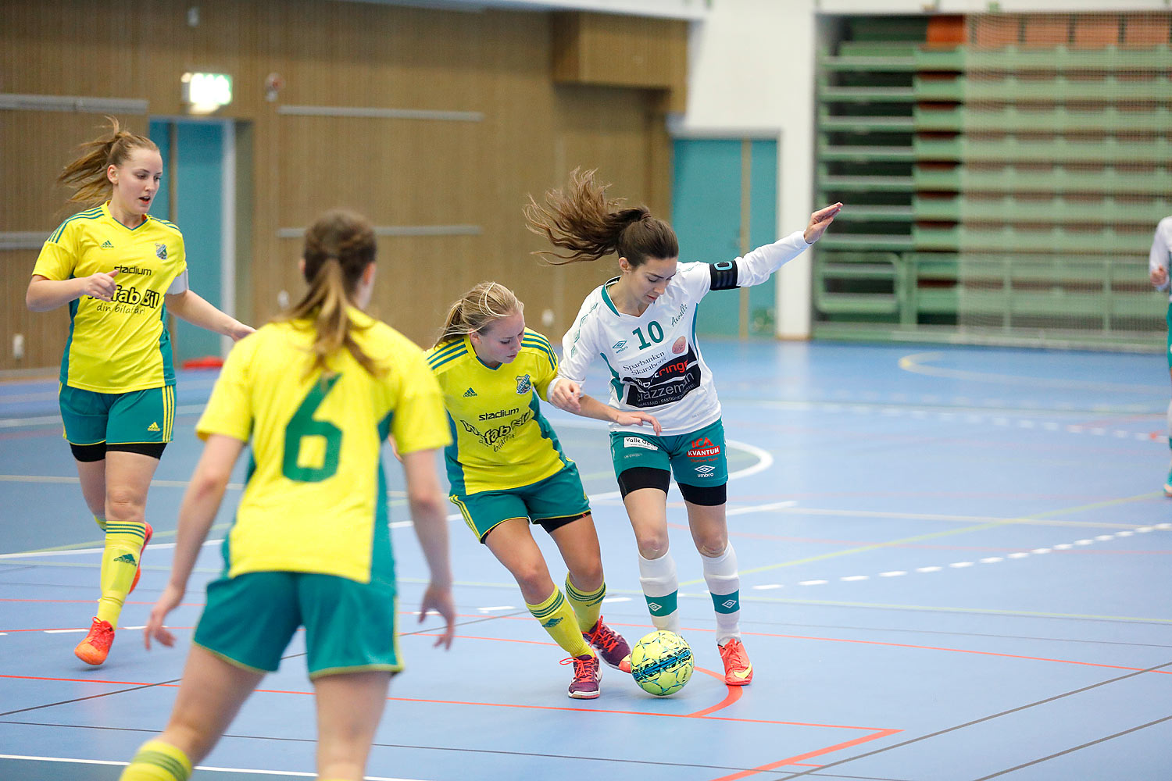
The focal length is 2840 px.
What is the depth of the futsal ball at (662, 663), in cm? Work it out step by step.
Edge pixels: (662, 630), (662, 696)
Physical size ≈ 23.4 cm
Apparent size = 696 − 630 = 66 px
Depth = focal length × physical size / apparent size = 2840 × 23.4 / 66 = 1006.9 cm
